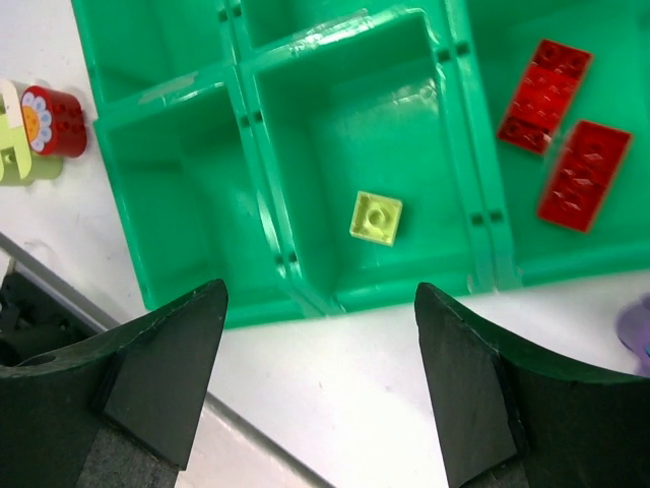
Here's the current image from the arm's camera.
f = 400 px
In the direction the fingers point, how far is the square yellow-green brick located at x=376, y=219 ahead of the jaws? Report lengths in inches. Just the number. 4.7
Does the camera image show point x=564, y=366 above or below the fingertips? below
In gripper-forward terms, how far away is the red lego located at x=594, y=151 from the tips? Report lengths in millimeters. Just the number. 117
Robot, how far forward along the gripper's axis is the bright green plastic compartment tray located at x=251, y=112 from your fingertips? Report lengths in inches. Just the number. 5.3
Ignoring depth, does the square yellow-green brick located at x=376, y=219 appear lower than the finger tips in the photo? no
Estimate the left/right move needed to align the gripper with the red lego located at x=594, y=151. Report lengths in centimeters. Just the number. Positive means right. 16.5
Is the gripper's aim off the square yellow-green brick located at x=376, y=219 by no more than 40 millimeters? no
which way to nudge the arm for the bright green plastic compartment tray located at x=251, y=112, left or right left
